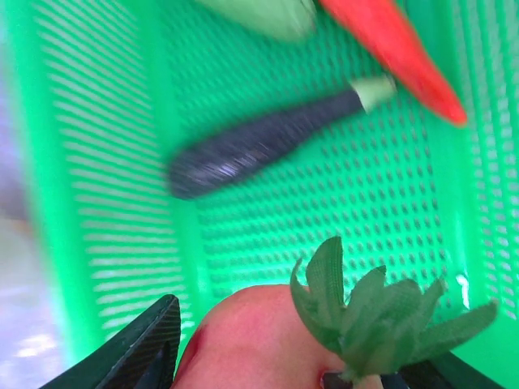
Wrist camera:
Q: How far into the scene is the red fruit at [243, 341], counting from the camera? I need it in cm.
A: About 8.1 centimeters from the camera.
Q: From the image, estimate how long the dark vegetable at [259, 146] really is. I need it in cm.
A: Approximately 16.4 centimeters.
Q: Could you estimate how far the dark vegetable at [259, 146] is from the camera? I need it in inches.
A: About 7.9 inches from the camera.
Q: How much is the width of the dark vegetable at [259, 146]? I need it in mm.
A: Just about 28 millimeters.
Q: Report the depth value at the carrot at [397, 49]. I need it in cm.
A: 18.9 centimeters, roughly.
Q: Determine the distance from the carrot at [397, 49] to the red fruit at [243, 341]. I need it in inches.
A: Estimated: 7.4 inches.
